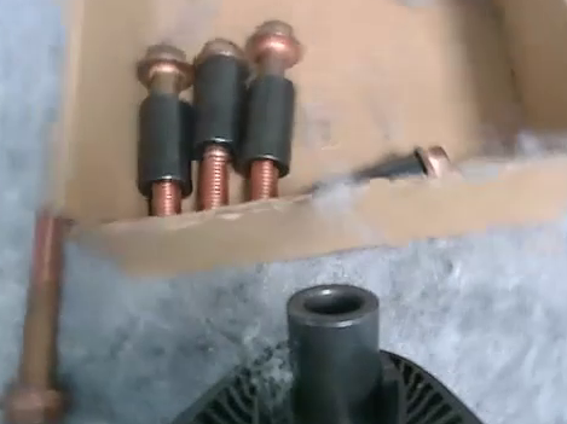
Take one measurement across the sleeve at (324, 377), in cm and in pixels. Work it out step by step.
Actual size ≈ 1.9 cm
Opposite edges: (292, 378), (383, 377)
Apparent size = √((383 - 292)² + (378 - 377)²) = 91 px
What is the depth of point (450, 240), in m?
0.195
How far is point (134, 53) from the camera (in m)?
0.195
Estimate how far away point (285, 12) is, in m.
0.239
